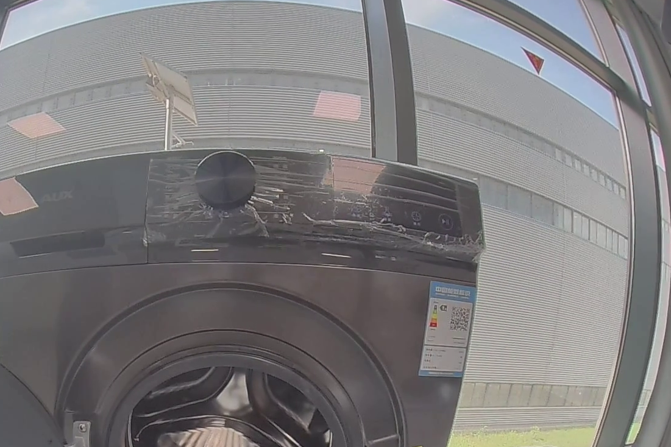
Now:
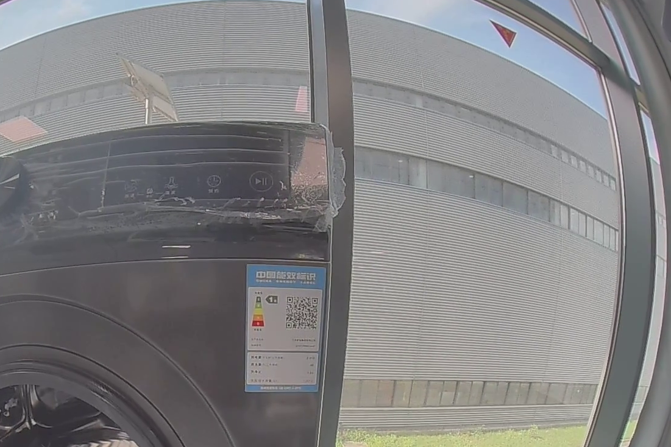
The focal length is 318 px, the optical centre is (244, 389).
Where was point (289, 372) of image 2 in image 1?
[447, 361]
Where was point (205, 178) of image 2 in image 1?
[409, 213]
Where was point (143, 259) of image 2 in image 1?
[359, 268]
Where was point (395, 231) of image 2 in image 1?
hidden
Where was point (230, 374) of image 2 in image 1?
[409, 361]
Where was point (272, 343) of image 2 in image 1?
[440, 339]
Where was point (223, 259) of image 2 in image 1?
[416, 275]
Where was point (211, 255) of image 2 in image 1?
[408, 271]
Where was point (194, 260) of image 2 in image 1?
[396, 273]
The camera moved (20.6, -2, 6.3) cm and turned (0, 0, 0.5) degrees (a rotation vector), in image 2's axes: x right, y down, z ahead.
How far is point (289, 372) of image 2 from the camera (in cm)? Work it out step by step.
Match in image 1: (447, 361)
Lens distortion: too large to triangulate
Estimated depth ≈ 28.3 cm
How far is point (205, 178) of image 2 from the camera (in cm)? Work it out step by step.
Match in image 1: (409, 213)
Lens distortion: too large to triangulate
Estimated depth ≈ 22.7 cm
